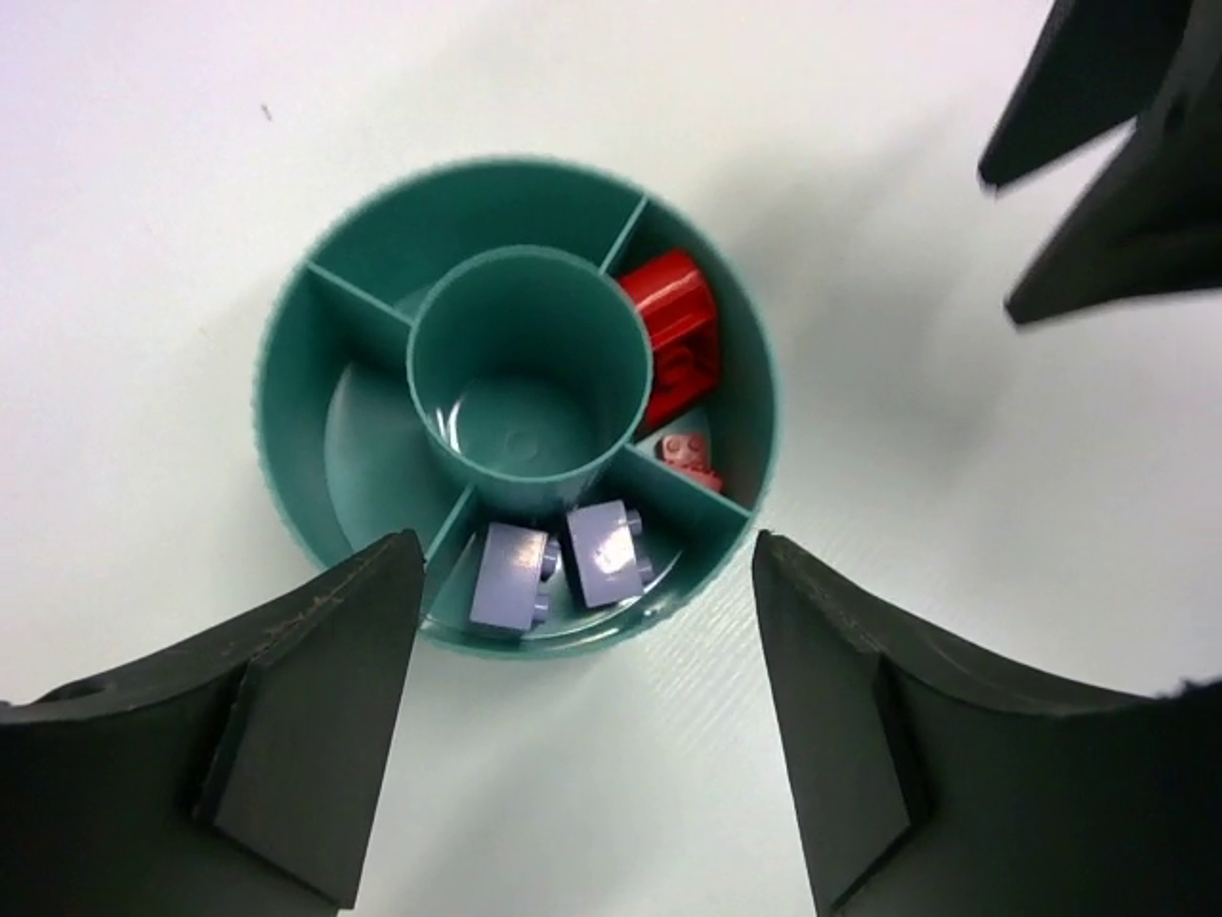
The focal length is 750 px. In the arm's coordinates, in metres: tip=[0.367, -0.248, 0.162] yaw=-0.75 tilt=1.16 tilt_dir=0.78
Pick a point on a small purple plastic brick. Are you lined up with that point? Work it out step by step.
Small purple plastic brick: at (520, 562)
Spot straight below the gripper: (562, 605)
Gap right in the image ≈ -0.014 m
Gap up in the image ≈ 0.011 m
Image right, in the arm's axes = (cos(yaw), sin(yaw)) = (cos(-0.75), sin(-0.75)) = (0.732, -0.682)
Image up, in the arm's axes = (-sin(yaw), cos(yaw)) = (0.682, 0.732)
Move = gap right × image right + gap up × image up = -0.014 × (0.732, -0.682) + 0.011 × (0.682, 0.732) = (-0.003, 0.018) m
Target = tip + move = (0.367, -0.248) + (-0.003, 0.018) = (0.364, -0.230) m
Length of the move = √((-0.003)² + 0.018²) = 0.018 m
Lined up (within 0.02 m)? 0.018 < 0.02, so yes
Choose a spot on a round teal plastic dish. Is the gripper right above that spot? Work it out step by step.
Round teal plastic dish: at (430, 329)
Spot straight below the gripper: (562, 605)
Gap right in the image ≈ -0.039 m
Gap up in the image ≈ 0.064 m
Image right, in the arm's axes = (cos(yaw), sin(yaw)) = (cos(-0.75), sin(-0.75)) = (0.732, -0.682)
Image up, in the arm's axes = (-sin(yaw), cos(yaw)) = (0.682, 0.732)
Move = gap right × image right + gap up × image up = -0.039 × (0.732, -0.682) + 0.064 × (0.682, 0.732) = (0.015, 0.073) m
Target = tip + move = (0.367, -0.248) + (0.015, 0.073) = (0.382, -0.175) m
Length of the move = √(0.015² + 0.073²) = 0.075 m
Lined up (within 0.02 m)? 0.075 ≥ 0.02, so no
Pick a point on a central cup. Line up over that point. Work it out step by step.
Central cup: at (527, 348)
Spot straight below the gripper: (562, 605)
Gap right in the image ≈ -0.014 m
Gap up in the image ≈ 0.085 m
Image right, in the arm's axes = (cos(yaw), sin(yaw)) = (cos(-0.75), sin(-0.75)) = (0.732, -0.682)
Image up, in the arm's axes = (-sin(yaw), cos(yaw)) = (0.682, 0.732)
Move = gap right × image right + gap up × image up = -0.014 × (0.732, -0.682) + 0.085 × (0.682, 0.732) = (0.048, 0.072) m
Target = tip + move = (0.367, -0.248) + (0.048, 0.072) = (0.415, -0.176) m
Length of the move = √(0.048² + 0.072²) = 0.087 m
Lined up before moving (within 0.02 m)? 0.087 ≥ 0.02, so no
